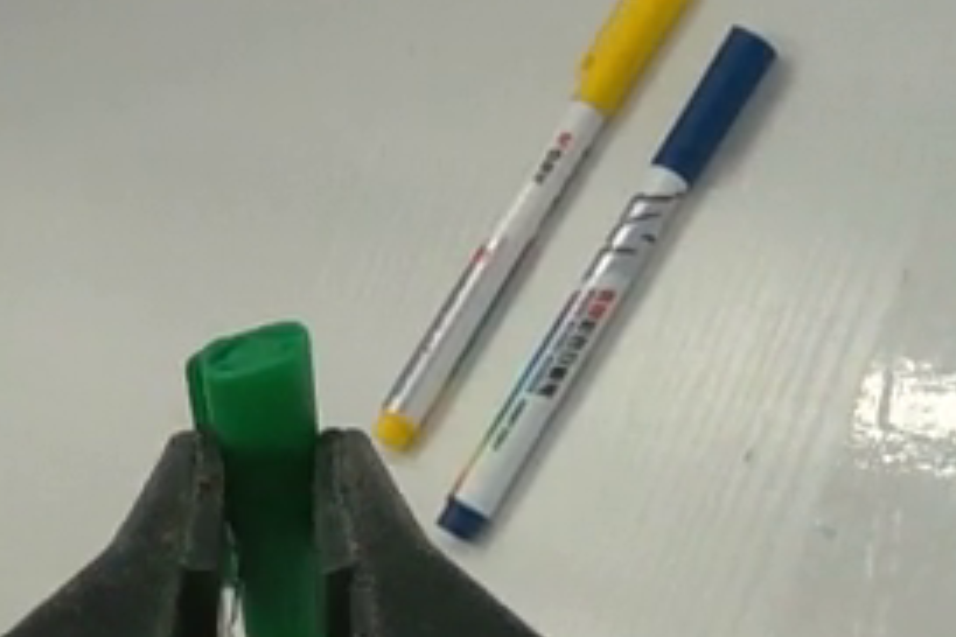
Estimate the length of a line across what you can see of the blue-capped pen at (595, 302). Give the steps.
True size ≈ 13.7 cm
Edges: (455, 533), (757, 36)
Size in pixels = √((757 - 455)² + (533 - 36)²) = 582 px
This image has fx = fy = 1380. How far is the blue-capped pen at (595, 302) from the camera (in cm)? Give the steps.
Distance = focal length · true size / size in pixels = 1380 · 13.7 / 582 = 32.5 cm
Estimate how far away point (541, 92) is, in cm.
36.9
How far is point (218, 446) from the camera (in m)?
0.138
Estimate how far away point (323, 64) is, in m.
0.422
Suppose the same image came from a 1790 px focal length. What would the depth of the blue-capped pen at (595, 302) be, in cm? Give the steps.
Distance = focal length · true size / size in pixels = 1790 · 13.7 / 582 = 42.1 cm
